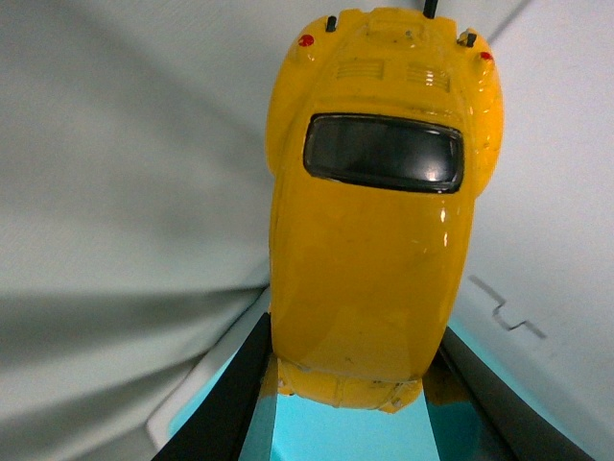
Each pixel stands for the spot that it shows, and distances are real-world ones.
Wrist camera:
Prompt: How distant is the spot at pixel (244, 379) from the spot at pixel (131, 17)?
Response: 0.12 metres

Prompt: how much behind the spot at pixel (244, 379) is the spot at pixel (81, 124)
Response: 0.07 metres

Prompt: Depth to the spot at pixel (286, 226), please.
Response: 0.07 metres

